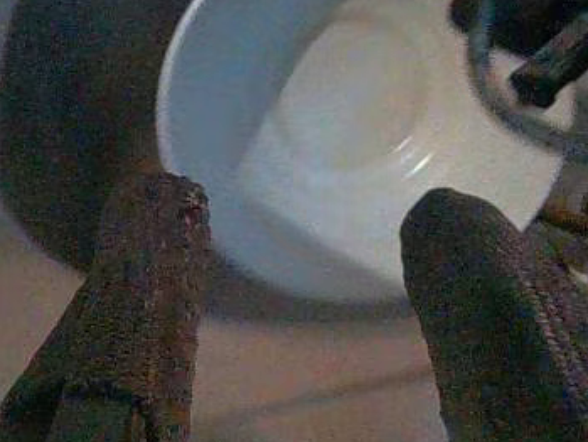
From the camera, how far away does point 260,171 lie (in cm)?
30.9

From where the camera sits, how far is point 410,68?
303 millimetres

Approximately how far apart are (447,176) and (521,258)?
0.752 ft

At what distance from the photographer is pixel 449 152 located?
30.3 centimetres

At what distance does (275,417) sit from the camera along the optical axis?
0.421 feet

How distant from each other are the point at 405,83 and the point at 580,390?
25.6cm

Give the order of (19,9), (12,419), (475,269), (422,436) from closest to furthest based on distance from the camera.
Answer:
(12,419)
(475,269)
(422,436)
(19,9)

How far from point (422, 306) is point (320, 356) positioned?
4.4cm

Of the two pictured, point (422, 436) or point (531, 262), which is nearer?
point (531, 262)

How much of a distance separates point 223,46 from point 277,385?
0.189 metres

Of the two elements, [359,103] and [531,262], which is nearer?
[531,262]

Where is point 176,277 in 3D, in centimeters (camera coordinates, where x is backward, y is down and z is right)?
(-7.9, 0.7, -1.4)

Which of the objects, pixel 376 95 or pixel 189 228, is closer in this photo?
pixel 189 228

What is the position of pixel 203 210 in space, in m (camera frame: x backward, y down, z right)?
(-0.098, -0.001, -0.013)

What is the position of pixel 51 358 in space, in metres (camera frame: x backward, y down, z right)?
(-0.065, 0.014, -0.024)

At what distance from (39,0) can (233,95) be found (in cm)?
11.8

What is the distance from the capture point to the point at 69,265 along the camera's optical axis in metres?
0.169

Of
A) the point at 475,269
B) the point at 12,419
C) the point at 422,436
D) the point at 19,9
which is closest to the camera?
the point at 12,419

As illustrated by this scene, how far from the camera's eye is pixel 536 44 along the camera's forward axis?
0.205 m

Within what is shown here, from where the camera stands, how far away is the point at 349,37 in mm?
300

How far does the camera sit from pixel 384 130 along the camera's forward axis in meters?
0.317

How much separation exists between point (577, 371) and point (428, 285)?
3.1 cm

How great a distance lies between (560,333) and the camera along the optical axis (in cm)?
7.0
